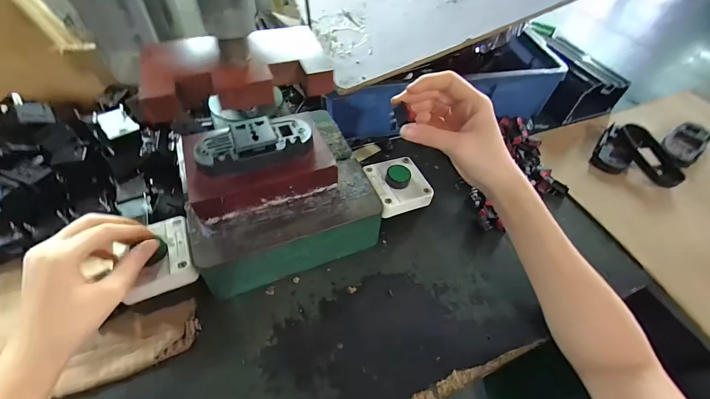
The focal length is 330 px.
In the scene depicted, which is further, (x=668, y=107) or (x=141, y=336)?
(x=668, y=107)

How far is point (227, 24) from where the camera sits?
0.765 feet

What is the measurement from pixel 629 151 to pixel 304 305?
0.51 m

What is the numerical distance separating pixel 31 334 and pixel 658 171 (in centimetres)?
70.3

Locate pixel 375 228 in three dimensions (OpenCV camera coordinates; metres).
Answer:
(0.024, 0.034, 0.383)

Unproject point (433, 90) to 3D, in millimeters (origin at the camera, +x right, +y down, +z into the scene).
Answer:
(71, -98, 298)

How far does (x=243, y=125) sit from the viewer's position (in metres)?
0.33

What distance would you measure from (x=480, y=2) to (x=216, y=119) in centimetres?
36.3

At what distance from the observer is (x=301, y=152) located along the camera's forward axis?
33.4 centimetres

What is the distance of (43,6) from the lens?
384 millimetres

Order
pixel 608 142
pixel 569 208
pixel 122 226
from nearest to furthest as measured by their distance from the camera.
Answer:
pixel 122 226, pixel 569 208, pixel 608 142

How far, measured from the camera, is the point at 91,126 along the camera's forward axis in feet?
1.28

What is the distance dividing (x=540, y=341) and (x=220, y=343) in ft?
1.03

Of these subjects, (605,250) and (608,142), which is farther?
(608,142)

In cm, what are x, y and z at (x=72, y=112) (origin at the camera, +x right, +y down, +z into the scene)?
(-34.7, -10.6, 40.7)

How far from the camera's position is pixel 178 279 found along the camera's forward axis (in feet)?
1.01

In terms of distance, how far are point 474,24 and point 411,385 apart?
39.7 centimetres

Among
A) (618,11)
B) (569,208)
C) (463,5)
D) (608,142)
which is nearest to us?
(463,5)

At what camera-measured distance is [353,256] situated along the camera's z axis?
1.272 ft

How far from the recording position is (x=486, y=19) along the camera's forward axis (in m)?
0.39

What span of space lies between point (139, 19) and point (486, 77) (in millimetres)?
409

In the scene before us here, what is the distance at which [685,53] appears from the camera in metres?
1.07

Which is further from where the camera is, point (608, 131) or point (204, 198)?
point (608, 131)
